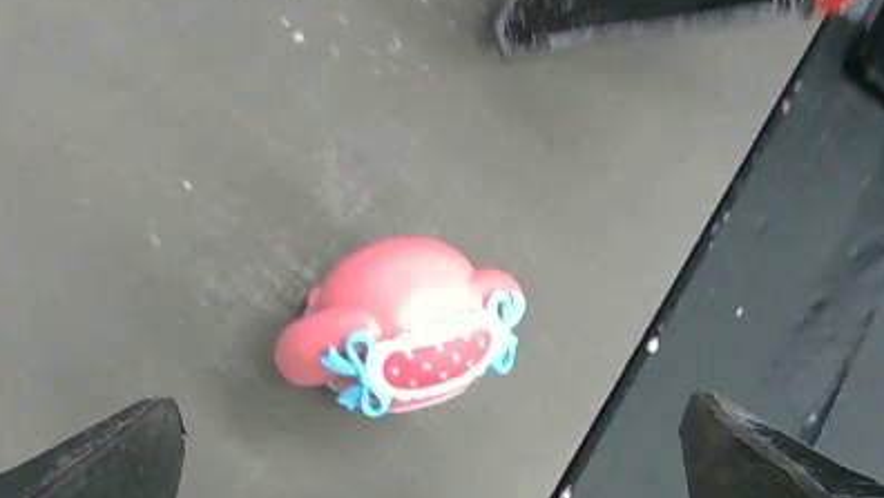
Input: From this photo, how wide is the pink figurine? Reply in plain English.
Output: That'd be about 4.8cm.
